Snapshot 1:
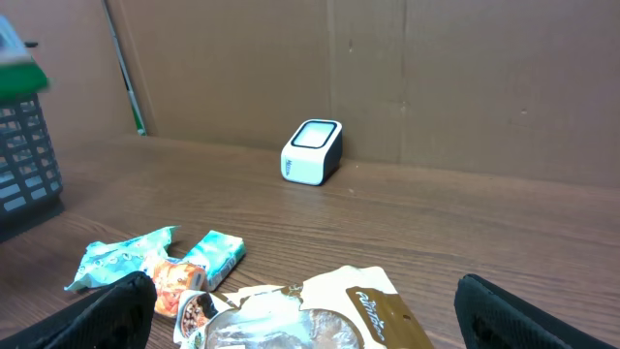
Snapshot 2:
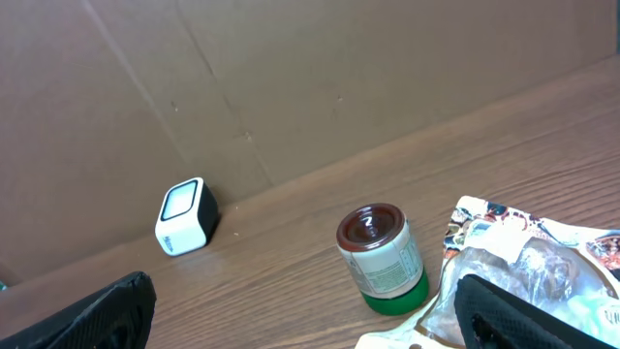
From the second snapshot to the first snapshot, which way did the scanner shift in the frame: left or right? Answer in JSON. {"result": "right"}
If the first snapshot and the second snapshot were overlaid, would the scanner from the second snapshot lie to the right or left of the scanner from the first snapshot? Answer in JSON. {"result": "left"}
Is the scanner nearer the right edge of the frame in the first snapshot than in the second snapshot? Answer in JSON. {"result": "yes"}
